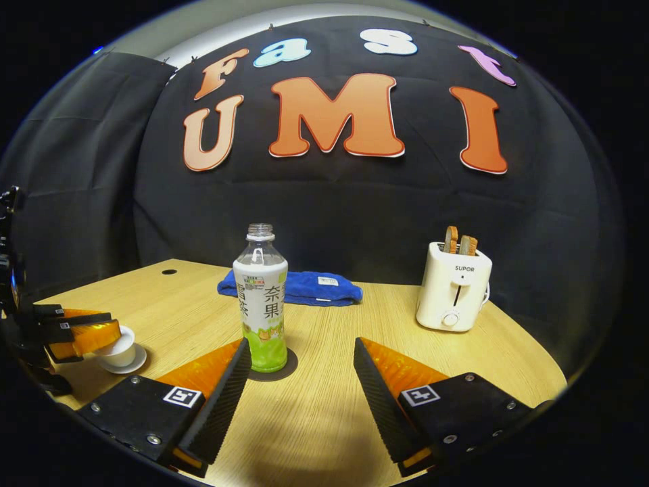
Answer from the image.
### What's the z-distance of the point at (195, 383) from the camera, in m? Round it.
0.07 m

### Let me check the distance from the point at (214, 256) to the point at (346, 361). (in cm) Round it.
63 cm

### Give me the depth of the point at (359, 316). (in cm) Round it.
43 cm

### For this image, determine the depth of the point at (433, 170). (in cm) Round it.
48 cm

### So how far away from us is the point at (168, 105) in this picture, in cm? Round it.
63 cm

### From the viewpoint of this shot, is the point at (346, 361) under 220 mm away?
No

